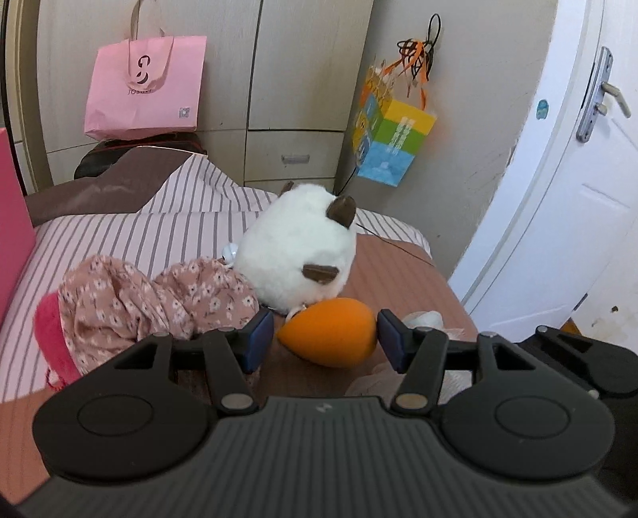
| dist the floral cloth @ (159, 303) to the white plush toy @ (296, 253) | 7.5 cm |
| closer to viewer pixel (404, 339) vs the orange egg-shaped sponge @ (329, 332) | pixel (404, 339) |
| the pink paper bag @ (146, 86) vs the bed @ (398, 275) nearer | the bed |
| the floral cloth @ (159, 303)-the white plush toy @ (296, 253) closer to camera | the floral cloth |
